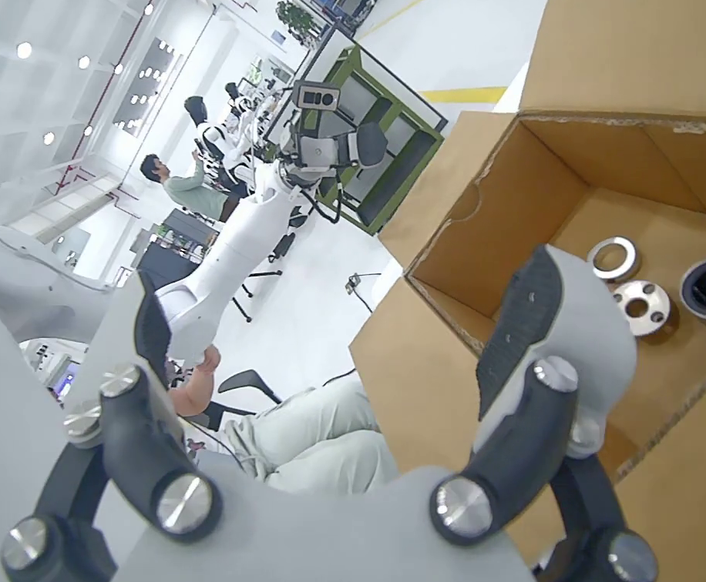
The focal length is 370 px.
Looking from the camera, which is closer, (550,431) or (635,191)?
(550,431)

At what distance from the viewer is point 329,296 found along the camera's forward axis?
2.433 m

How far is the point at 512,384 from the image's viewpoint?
0.250 feet

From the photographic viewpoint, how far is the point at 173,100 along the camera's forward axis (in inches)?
215.80

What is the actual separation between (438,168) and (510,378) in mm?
472

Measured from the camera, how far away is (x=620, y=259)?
0.402 metres

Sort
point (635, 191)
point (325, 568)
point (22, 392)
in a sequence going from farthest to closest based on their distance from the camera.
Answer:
1. point (635, 191)
2. point (22, 392)
3. point (325, 568)

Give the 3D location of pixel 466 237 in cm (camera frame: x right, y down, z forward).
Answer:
(13.6, -6.6, 45.2)

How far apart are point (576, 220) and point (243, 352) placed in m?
3.156

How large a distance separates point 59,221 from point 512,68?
6164 mm

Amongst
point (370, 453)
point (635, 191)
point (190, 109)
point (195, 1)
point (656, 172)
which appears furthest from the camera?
point (195, 1)

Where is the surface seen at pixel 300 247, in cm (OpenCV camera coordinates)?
(-51.7, -40.5, 339.2)

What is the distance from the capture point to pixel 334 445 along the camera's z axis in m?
0.903

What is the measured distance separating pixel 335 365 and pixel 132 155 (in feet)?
18.660

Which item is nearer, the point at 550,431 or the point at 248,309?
the point at 550,431

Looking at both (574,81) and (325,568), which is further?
(574,81)

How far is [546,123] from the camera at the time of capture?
0.369 meters

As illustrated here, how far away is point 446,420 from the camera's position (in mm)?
321

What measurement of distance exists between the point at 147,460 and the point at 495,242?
0.458 meters

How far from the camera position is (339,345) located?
80.46 inches

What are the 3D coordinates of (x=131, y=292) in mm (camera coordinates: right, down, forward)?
(-63, 1, 100)

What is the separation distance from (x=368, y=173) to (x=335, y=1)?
4.359 metres

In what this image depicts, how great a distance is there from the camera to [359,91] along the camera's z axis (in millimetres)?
1823
